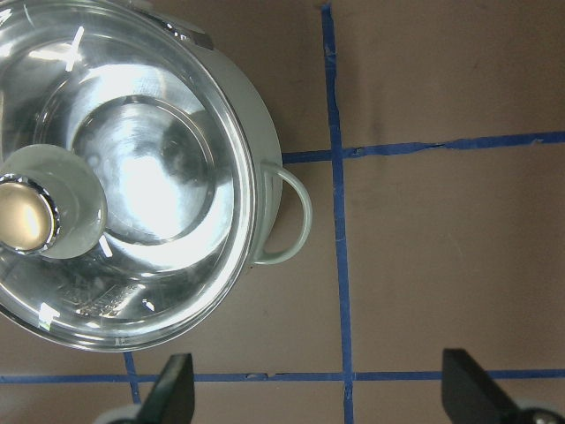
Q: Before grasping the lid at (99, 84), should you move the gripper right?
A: no
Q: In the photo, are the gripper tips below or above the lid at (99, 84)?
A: below
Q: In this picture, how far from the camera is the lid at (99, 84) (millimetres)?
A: approx. 319 mm
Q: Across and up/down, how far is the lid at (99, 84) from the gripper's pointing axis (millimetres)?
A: left 158 mm, up 143 mm
